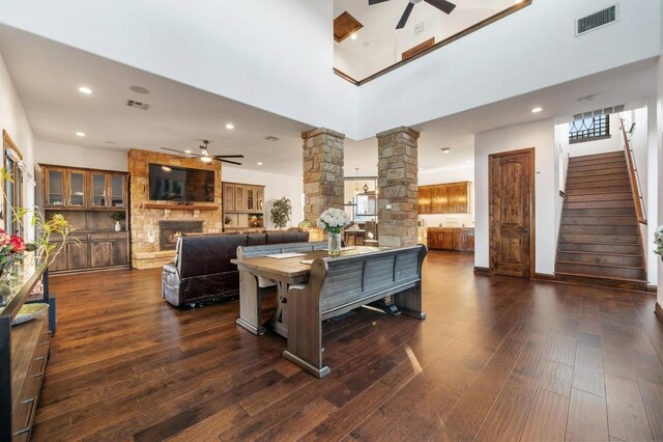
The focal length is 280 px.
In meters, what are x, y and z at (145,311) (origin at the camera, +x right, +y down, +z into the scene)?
(-2.32, 1.13, 3.49)

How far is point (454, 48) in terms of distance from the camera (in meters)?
4.42

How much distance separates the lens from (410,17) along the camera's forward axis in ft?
23.8

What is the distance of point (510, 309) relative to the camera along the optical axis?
3.46m

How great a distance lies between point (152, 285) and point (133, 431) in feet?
12.7

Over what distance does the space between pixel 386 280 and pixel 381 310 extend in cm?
73

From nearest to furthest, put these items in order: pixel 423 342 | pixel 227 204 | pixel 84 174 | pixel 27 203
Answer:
pixel 423 342, pixel 27 203, pixel 84 174, pixel 227 204

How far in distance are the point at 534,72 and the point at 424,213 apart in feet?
23.4

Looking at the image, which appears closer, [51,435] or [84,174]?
[51,435]

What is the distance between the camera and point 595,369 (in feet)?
6.87

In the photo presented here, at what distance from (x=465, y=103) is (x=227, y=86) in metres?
3.54

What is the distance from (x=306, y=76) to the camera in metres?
4.82

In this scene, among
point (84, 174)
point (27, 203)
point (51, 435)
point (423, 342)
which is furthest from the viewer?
point (84, 174)

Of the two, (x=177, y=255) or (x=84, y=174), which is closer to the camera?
(x=177, y=255)

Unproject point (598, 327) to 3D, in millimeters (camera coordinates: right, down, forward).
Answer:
(2745, 1093, 2881)

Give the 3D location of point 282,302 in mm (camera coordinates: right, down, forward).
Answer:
(-465, 768, 2645)

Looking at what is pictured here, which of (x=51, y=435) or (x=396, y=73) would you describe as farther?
(x=396, y=73)

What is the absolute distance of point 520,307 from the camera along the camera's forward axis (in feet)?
11.6

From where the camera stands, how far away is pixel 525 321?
308 cm

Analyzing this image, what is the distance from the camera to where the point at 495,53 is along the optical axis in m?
4.05

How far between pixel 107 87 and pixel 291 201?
7511 mm

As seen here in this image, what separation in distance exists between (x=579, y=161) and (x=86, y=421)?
9919 millimetres

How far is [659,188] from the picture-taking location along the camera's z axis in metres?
3.14
